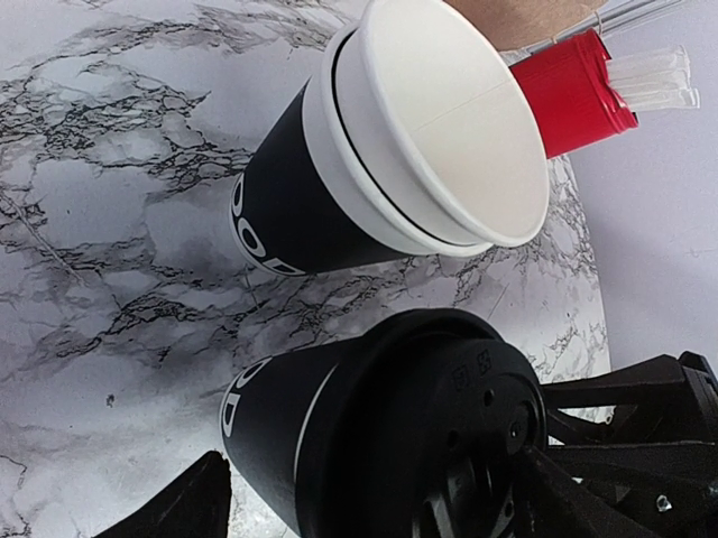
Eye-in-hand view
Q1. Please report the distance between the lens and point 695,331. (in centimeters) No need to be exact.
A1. 47 cm

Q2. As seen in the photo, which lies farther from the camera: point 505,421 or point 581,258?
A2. point 581,258

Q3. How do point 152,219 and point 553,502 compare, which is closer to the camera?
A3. point 553,502

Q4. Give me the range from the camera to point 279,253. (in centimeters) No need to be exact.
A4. 15 cm

